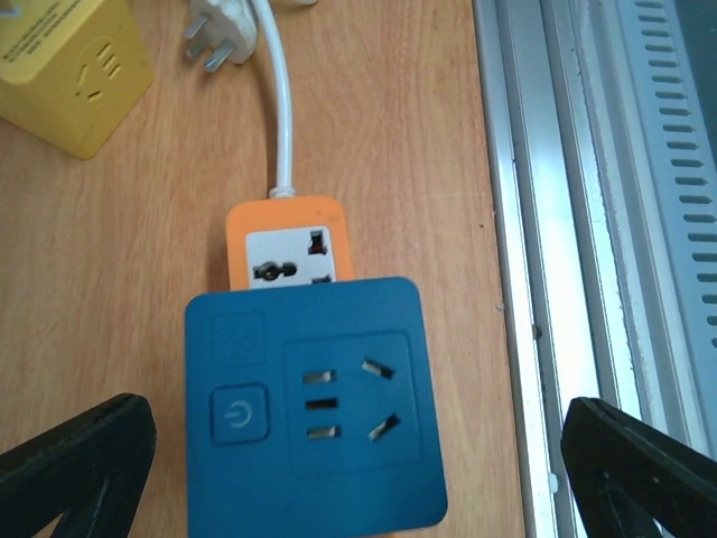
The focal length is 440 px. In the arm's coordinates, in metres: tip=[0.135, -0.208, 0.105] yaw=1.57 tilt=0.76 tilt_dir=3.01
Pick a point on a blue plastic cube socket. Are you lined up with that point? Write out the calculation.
Blue plastic cube socket: at (312, 428)
Going straight down, the gripper lands at: (354, 419)
Error right in the image: about -0.010 m
Error up in the image: about -0.002 m
Image right, in the arm's axes = (cos(yaw), sin(yaw)) = (cos(1.57), sin(1.57)) = (0.001, 1.000)
Image up, in the arm's axes = (-sin(yaw), cos(yaw)) = (-1.000, 0.001)
Move = error right * image right + error up * image up = -0.010 * (0.001, 1.000) + (-0.002) * (-1.000, 0.001) = (0.002, -0.010) m
Goal = tip + move = (0.135, -0.208) + (0.002, -0.010) = (0.137, -0.218) m
Length of the move = sqrt(0.002^2 + (-0.010)^2) = 0.010 m
Lined up (within 0.02 m)? 0.010 < 0.02, so yes
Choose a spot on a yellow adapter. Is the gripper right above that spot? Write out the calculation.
Yellow adapter: at (75, 70)
Going straight down, the gripper lands at: (354, 419)
Error right in the image: about -0.106 m
Error up in the image: about 0.127 m
Image right, in the arm's axes = (cos(yaw), sin(yaw)) = (cos(1.57), sin(1.57)) = (0.001, 1.000)
Image up, in the arm's axes = (-sin(yaw), cos(yaw)) = (-1.000, 0.001)
Move = error right * image right + error up * image up = -0.106 * (0.001, 1.000) + 0.127 * (-1.000, 0.001) = (-0.127, -0.106) m
Goal = tip + move = (0.135, -0.208) + (-0.127, -0.106) = (0.008, -0.314) m
Length of the move = sqrt((-0.127)^2 + (-0.106)^2) = 0.165 m
Lined up (within 0.02 m)? 0.165 >= 0.02, so no
